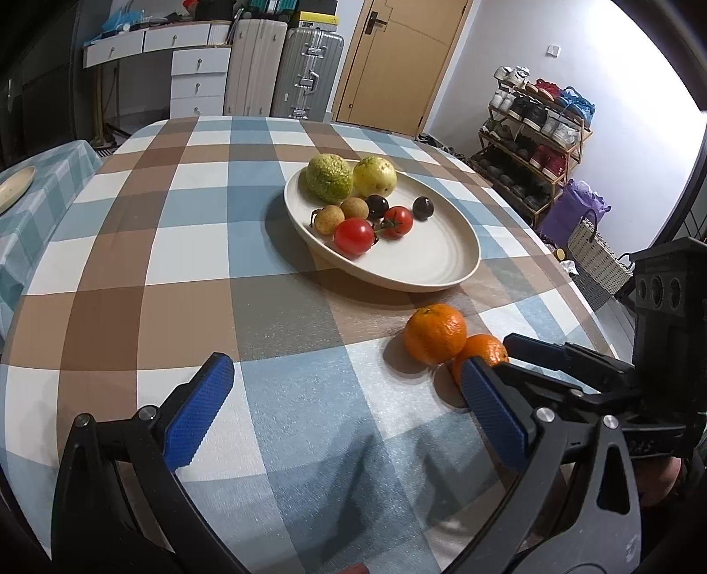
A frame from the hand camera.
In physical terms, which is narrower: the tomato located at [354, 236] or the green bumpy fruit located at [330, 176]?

tomato

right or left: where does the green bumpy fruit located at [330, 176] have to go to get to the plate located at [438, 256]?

right

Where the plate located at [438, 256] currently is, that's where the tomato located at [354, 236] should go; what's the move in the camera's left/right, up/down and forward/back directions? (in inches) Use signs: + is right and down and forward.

[+4, +1, +2]

